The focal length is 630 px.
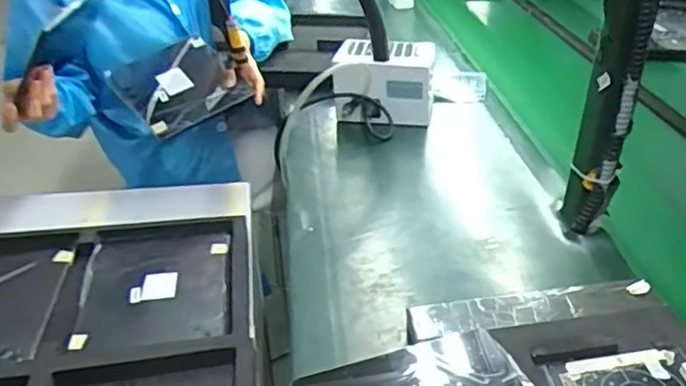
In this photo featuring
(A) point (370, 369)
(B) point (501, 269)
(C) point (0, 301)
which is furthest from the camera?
(C) point (0, 301)

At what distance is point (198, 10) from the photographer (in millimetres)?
1165

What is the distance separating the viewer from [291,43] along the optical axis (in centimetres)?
128.9

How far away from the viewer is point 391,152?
95.9 centimetres

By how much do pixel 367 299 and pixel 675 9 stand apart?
5.163 feet

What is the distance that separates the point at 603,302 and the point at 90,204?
786 mm

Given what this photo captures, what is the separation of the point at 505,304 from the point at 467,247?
14.4 cm

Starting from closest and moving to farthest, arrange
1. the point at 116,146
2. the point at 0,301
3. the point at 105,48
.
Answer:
the point at 0,301 → the point at 105,48 → the point at 116,146

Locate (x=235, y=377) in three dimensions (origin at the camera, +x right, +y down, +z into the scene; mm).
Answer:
(-116, 206, 712)

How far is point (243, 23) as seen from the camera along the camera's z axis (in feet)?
3.638

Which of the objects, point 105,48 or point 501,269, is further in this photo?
point 105,48

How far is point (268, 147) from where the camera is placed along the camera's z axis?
4.457 feet

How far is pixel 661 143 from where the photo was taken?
965 mm

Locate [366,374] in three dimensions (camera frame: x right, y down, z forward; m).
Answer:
(0.019, 0.142, 0.484)

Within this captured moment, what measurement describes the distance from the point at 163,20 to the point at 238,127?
0.263 metres

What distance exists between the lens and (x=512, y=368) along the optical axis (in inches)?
18.47

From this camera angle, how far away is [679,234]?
0.855m

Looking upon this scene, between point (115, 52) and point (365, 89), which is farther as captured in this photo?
point (115, 52)

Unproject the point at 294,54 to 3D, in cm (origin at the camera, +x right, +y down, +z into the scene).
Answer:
(-8.7, -27.2, 131.4)

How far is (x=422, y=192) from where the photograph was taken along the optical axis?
854mm

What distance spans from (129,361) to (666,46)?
130.1 centimetres

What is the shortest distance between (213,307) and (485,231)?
1.163ft

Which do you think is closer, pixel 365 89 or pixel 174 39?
pixel 365 89
